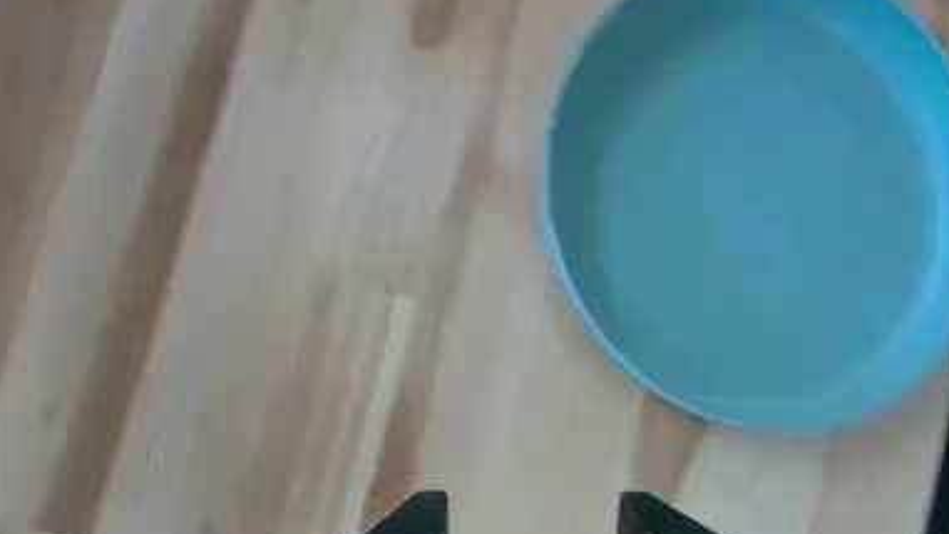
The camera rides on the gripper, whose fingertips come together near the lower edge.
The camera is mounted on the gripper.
<question>Does the teal plate seen at (761,185) appear on the left or right relative to the tool tip? Return JSON.</question>
<answer>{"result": "right"}</answer>
<question>From what the wrist cam shows, up or down to be dead-on the teal plate seen at (761,185)? Return JSON.</question>
<answer>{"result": "up"}</answer>
<question>Robot, how far forward along the approach axis is the teal plate seen at (761,185) from your fingertips in m? A rough figure will do. Return JSON.</question>
<answer>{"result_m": 0.24}</answer>
